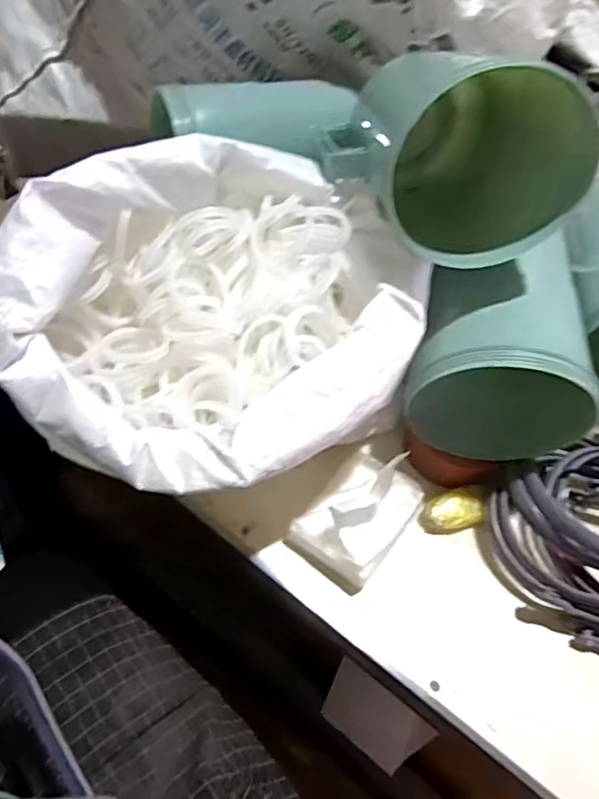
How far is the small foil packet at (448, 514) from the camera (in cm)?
59.8
